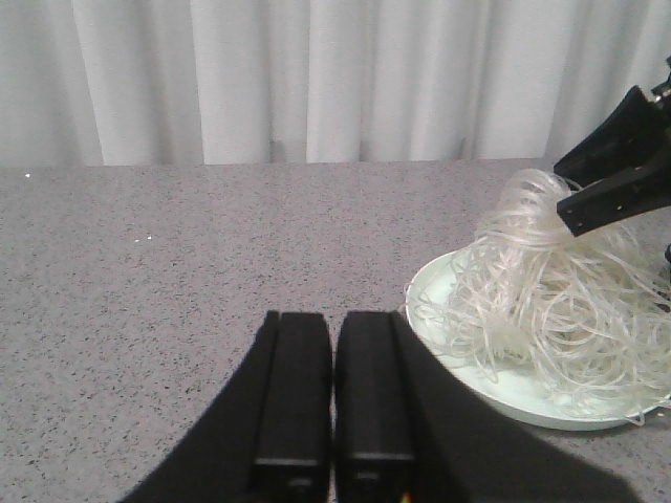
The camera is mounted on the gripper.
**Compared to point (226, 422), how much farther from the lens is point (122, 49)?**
Point (122, 49) is 20.1 in farther back.

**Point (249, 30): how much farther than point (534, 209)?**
10.0 in farther.

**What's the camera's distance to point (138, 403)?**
I'd estimate 12.6 in.

